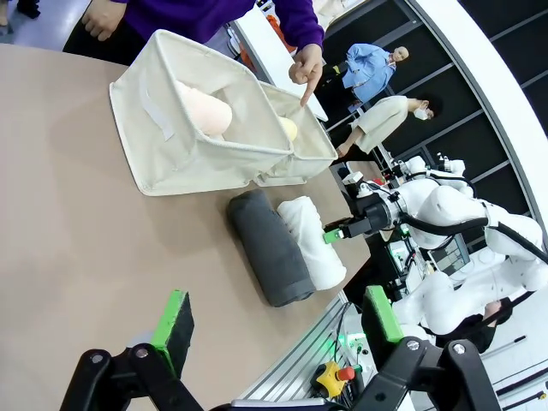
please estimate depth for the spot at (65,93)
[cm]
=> 36.3 centimetres.
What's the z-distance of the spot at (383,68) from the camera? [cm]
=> 245.1 centimetres.
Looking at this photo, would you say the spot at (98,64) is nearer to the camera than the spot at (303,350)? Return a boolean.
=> True
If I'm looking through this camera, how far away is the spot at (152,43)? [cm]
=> 38.8 centimetres.
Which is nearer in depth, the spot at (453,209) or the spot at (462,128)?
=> The spot at (453,209).
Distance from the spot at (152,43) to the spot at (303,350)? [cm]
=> 78.7 centimetres.
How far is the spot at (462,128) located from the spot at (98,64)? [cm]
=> 425.3 centimetres.
